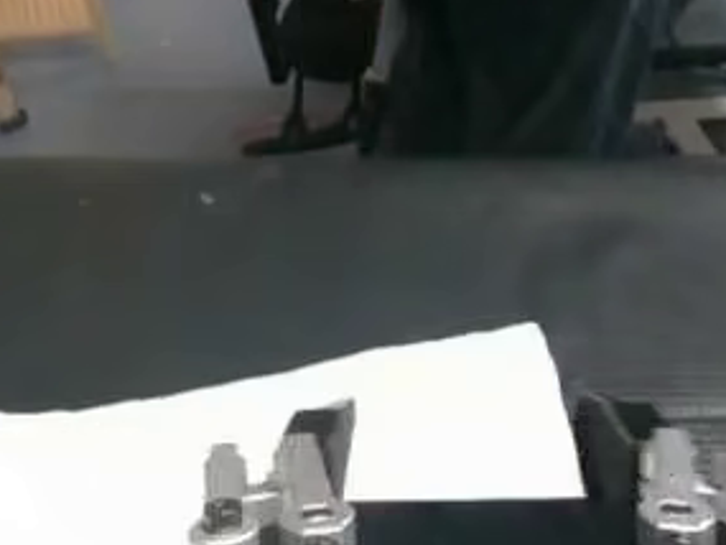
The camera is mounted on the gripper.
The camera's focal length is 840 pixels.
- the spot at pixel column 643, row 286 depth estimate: 26.1 cm.
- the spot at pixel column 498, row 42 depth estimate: 74.7 cm.
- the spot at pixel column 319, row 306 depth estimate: 27.0 cm.
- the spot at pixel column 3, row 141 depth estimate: 209.1 cm.
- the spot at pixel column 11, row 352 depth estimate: 26.9 cm.
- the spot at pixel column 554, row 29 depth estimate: 70.8 cm.
